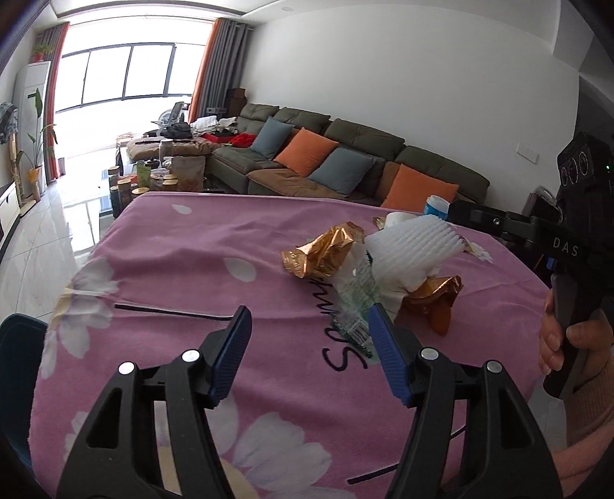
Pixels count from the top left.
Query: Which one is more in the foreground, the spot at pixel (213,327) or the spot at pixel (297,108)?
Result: spot at pixel (213,327)
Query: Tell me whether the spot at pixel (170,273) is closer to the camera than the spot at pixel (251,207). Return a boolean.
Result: True
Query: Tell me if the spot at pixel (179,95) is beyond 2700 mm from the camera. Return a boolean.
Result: True
